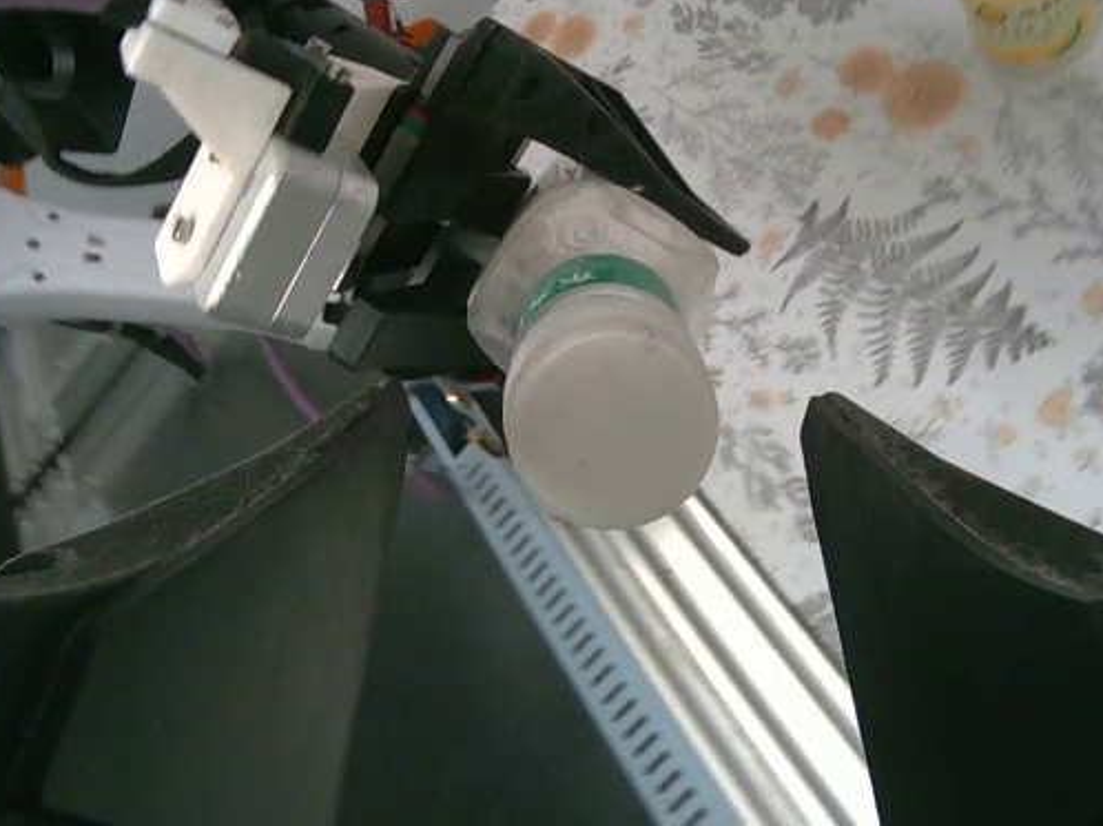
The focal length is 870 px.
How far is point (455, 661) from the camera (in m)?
0.561
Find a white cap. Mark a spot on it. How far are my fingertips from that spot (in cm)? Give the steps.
Where the fingertips would meet: pixel (603, 403), depth ≈ 14.9 cm
White cap: pixel (605, 410), depth ≈ 15.6 cm
Forward = object depth - fingertip depth = 15.6 - 14.9 = 0.7 cm
Right of the fingertips ≈ 0.0 cm
Down from the fingertips ≈ 0.2 cm
Total distance = sqrt(forward^2 + right^2 + down^2) = sqrt(0.7^2 + 0.0^2 + 0.2^2) = 0.7 cm
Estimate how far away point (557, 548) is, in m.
0.546
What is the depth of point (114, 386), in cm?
88.5
